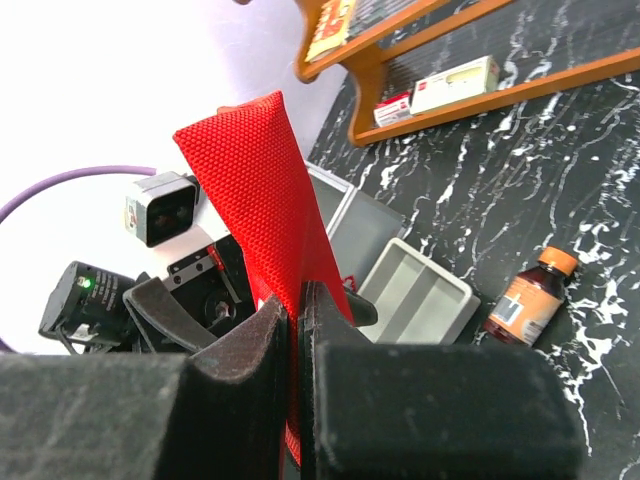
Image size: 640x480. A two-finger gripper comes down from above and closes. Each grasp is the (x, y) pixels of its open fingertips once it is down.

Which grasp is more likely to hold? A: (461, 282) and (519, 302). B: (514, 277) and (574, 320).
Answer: B

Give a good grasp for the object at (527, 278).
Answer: [[531, 351], [534, 259]]

